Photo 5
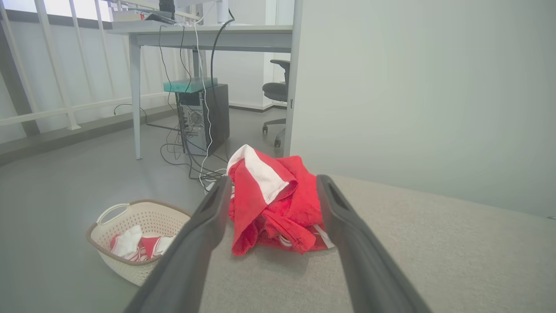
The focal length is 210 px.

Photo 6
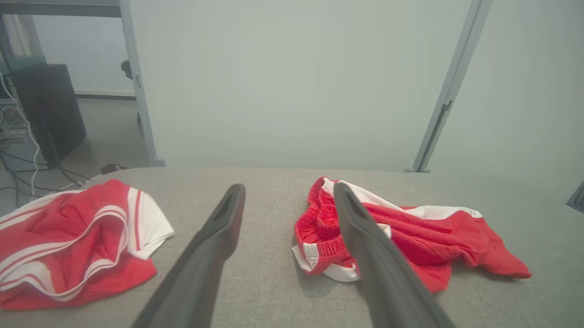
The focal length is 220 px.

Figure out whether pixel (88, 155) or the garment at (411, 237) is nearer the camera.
garment at (411, 237)
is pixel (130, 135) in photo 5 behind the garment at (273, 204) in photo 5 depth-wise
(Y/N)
Y.
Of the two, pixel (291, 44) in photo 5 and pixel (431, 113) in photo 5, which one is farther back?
pixel (291, 44) in photo 5
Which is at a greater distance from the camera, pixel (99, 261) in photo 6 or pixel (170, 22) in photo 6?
pixel (170, 22) in photo 6
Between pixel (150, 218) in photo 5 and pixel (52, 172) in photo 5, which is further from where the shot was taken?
pixel (52, 172) in photo 5
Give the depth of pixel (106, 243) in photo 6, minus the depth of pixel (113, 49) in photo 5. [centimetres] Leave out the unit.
-184.2
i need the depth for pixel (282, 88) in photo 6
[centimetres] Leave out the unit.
70.8
